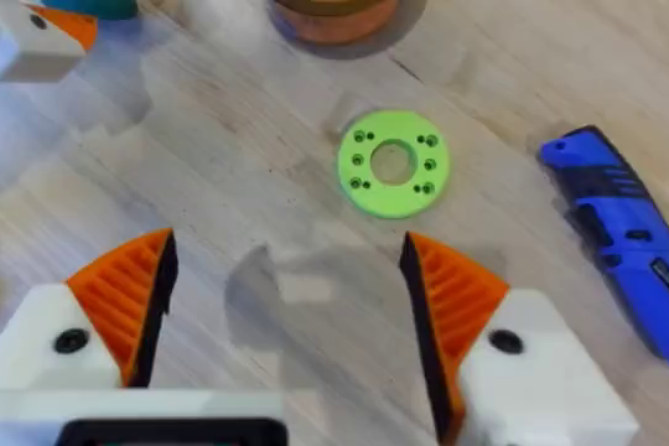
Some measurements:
I'm about to grab the lime-green disc. How wide is it? Measure in metres. Leave out the unit.
=> 0.089
How far away from the viewer does the blue screwdriver sit? Measure in metres. Leave out the unit.
=> 0.338
